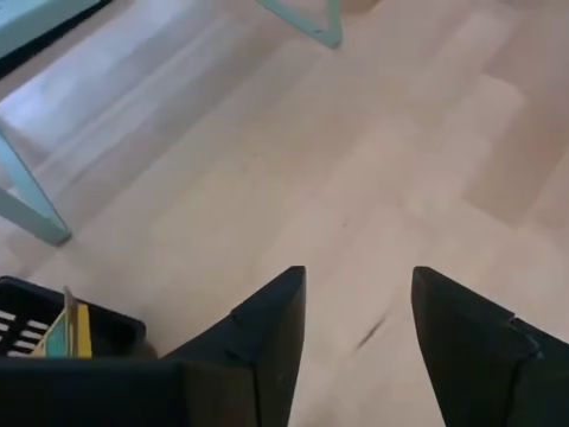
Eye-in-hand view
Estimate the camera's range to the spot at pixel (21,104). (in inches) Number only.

16.7

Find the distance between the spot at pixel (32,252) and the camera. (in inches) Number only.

13.1

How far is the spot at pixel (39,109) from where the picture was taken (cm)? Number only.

41.7

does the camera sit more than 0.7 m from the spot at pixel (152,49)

no

